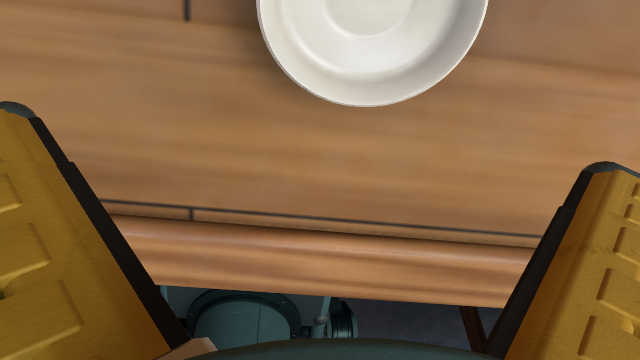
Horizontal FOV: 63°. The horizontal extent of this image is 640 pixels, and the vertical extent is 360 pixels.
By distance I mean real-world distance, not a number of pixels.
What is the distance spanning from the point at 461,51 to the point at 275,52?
9.3 centimetres

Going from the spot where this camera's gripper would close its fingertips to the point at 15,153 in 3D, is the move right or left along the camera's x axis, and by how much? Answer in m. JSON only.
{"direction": "left", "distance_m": 0.051}

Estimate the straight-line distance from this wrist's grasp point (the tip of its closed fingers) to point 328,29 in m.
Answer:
0.173

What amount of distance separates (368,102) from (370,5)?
0.162ft

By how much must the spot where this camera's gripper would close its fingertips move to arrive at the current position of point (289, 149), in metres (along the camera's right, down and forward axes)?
(-0.018, -0.021, 0.208)

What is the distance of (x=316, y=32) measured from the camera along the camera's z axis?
0.271m

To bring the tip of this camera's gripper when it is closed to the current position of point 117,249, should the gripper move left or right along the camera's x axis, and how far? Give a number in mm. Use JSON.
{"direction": "left", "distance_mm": 29}

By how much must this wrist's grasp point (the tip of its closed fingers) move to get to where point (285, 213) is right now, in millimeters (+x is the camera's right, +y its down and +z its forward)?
(-23, 21, 241)

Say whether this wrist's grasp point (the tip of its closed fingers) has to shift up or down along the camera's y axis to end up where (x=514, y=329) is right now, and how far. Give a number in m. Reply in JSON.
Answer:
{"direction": "down", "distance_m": 0.019}

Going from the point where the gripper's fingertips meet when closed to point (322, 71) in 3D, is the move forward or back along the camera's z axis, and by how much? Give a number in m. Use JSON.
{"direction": "forward", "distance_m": 0.160}

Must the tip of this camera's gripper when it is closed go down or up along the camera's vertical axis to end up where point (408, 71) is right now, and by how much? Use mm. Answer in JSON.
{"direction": "up", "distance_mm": 60}

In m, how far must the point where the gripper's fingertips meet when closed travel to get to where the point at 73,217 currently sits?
0.054

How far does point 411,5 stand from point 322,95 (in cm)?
6.4

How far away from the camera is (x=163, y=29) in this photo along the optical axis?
0.277 meters

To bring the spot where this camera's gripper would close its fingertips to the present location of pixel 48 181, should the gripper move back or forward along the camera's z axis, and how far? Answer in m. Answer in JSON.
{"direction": "back", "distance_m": 0.034}

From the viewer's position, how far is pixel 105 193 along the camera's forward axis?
0.344 meters

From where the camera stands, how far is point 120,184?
340 mm

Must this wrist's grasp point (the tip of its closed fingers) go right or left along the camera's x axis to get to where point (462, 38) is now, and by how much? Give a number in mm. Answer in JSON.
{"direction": "right", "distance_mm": 72}

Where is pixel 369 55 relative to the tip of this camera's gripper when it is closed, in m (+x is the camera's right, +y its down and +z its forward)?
(0.027, -0.069, 0.161)

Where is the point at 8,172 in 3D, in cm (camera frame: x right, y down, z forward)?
(-5.0, -0.1, 8.3)
